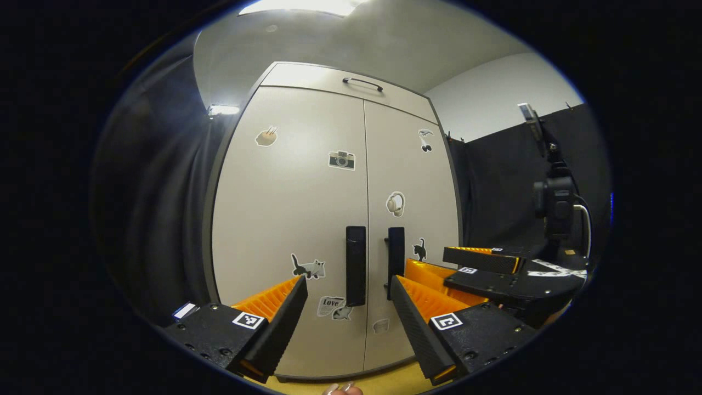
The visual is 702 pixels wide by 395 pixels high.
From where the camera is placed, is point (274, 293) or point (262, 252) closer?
point (274, 293)

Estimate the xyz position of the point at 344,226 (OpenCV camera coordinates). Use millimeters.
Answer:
(-9, 49, 276)

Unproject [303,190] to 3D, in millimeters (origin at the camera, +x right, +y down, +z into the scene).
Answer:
(-73, -16, 264)

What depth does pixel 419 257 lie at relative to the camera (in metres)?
0.312

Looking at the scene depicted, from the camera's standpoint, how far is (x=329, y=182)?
28.3 cm

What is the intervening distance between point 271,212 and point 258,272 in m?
0.106

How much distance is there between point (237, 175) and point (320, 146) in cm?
15.2

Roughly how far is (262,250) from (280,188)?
0.361ft

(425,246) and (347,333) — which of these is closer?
(347,333)

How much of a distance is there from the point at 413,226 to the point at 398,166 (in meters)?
0.139

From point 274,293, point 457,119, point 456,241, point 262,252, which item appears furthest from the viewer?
point 457,119

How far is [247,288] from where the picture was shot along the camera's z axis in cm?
19.7

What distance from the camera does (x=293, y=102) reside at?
29.3 cm

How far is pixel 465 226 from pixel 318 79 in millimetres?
1147

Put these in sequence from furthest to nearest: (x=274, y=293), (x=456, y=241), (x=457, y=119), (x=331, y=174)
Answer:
1. (x=457, y=119)
2. (x=456, y=241)
3. (x=331, y=174)
4. (x=274, y=293)

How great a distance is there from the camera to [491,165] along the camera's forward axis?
0.881 metres

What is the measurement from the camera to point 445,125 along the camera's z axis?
132.6 cm

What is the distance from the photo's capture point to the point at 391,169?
33.3cm

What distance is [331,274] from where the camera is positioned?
251 millimetres

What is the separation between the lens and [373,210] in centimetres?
30.0

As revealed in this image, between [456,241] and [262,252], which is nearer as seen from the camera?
[262,252]

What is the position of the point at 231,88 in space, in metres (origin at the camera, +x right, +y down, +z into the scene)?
(-1.231, -1.318, 1.133)

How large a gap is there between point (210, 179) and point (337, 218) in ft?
0.709
